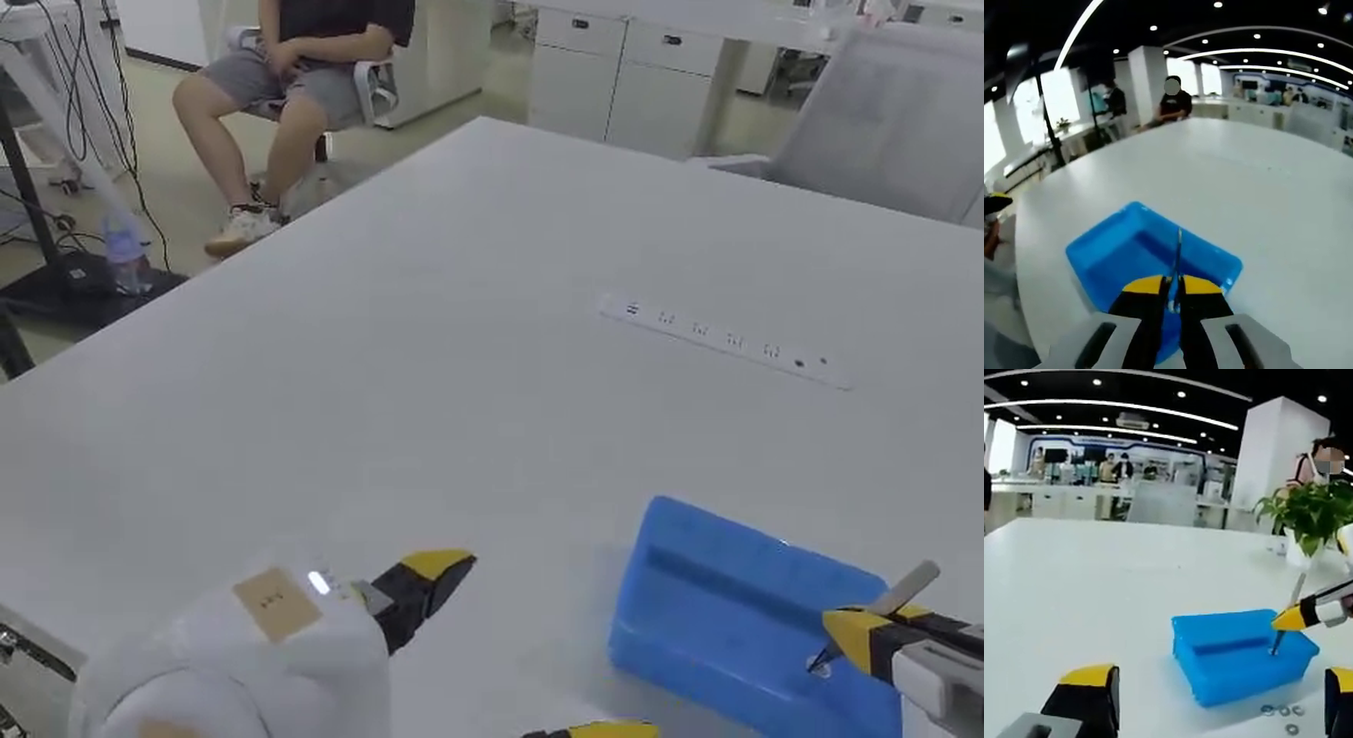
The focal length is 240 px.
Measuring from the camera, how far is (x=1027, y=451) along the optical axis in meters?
5.082

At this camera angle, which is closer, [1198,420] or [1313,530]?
[1313,530]

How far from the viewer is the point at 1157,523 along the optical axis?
1.800m

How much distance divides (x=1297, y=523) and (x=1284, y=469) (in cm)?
248.9

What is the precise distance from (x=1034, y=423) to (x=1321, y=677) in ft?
22.010

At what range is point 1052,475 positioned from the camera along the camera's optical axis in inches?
179.72

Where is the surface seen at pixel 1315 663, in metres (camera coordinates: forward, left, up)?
(0.298, -0.217, -0.175)

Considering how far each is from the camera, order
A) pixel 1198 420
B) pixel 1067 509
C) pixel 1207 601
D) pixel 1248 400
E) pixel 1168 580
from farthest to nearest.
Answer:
pixel 1198 420 → pixel 1248 400 → pixel 1067 509 → pixel 1168 580 → pixel 1207 601

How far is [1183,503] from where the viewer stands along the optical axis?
181.3cm

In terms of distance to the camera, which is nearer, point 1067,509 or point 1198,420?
point 1067,509

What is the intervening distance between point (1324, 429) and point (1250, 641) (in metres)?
3.573

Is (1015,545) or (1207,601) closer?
(1207,601)

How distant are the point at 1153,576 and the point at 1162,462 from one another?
483.4 centimetres

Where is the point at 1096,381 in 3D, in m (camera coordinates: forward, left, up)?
(3.233, 1.398, 2.816)

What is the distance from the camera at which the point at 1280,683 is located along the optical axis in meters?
0.257

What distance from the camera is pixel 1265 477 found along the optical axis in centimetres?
276.7

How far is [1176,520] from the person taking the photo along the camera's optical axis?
6.009 ft

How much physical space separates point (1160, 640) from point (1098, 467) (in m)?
5.144

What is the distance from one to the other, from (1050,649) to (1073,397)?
5051mm

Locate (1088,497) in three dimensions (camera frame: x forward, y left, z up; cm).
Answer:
(249.8, 88.7, 58.7)

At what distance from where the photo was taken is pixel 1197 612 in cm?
44.3

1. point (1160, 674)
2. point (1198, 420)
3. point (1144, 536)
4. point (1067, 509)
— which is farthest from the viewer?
point (1198, 420)

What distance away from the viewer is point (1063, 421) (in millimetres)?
4873
